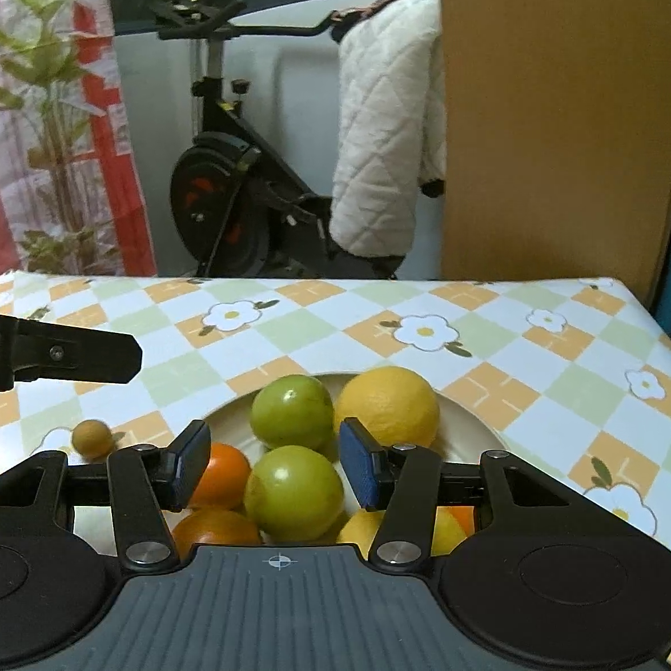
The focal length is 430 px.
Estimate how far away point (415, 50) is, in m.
0.548
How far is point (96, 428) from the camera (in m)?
0.260
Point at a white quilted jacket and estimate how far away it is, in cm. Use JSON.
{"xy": [390, 58], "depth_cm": 57.6}
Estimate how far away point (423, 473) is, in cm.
8.5
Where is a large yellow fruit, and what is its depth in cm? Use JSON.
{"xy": [394, 401], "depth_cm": 20.4}
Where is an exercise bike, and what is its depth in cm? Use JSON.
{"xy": [244, 216], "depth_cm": 123.3}
